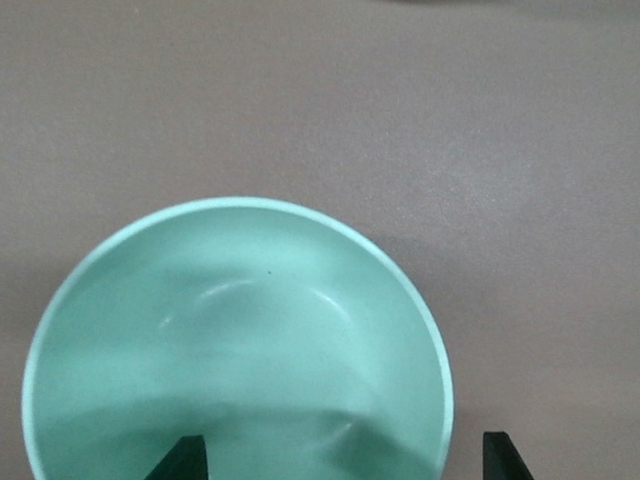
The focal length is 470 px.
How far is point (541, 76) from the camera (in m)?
0.191
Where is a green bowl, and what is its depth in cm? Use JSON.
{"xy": [235, 367], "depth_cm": 18.6}
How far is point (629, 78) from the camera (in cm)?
19.2
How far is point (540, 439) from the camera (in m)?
0.200
